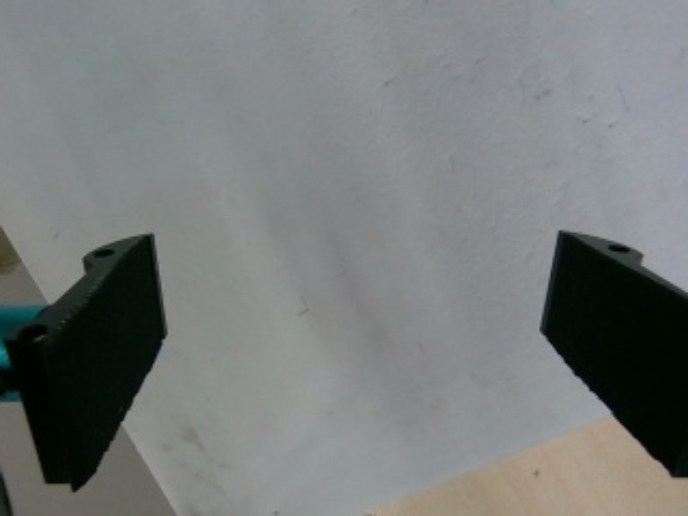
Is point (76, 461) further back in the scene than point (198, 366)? No
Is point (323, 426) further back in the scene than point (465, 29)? Yes
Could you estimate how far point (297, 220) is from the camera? Approx. 190 mm
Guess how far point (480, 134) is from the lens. Approx. 187 mm
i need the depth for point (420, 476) Approx. 215 mm
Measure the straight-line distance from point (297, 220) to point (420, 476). Approx. 129 mm
